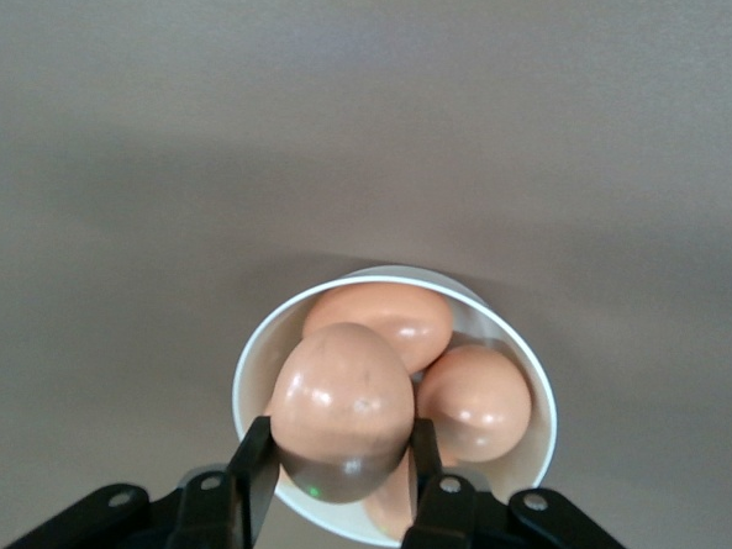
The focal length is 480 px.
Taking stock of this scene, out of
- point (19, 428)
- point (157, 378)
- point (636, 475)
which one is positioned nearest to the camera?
point (636, 475)

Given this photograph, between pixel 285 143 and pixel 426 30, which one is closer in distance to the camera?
pixel 426 30

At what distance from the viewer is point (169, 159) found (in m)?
0.20

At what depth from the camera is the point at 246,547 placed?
126 millimetres

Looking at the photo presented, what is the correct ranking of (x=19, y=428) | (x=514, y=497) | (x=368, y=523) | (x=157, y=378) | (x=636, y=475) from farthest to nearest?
(x=19, y=428) → (x=157, y=378) → (x=636, y=475) → (x=368, y=523) → (x=514, y=497)

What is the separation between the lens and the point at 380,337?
0.532ft

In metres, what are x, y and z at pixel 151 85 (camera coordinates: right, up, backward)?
(-0.086, 0.076, -0.191)

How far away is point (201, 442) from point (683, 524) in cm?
23.8

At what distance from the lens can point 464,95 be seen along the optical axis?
0.17m

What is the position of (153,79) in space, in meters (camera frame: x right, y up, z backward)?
(-0.085, 0.078, -0.190)

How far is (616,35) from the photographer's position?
157 mm

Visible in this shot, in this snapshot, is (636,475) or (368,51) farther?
(636,475)

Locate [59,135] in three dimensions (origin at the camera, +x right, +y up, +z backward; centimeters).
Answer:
(-13.1, 6.0, -20.6)

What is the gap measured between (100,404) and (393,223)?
0.19m

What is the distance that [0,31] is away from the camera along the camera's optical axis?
19.4cm

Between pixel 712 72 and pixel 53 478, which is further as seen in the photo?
pixel 53 478

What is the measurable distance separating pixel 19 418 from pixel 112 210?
14.7 cm

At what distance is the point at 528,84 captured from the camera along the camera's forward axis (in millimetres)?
167

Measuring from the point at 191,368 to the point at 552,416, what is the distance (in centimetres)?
16.7

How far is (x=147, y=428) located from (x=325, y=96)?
0.639 feet

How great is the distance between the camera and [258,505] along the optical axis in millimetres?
133

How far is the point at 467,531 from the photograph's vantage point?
0.10 metres

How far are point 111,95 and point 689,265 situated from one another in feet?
0.78
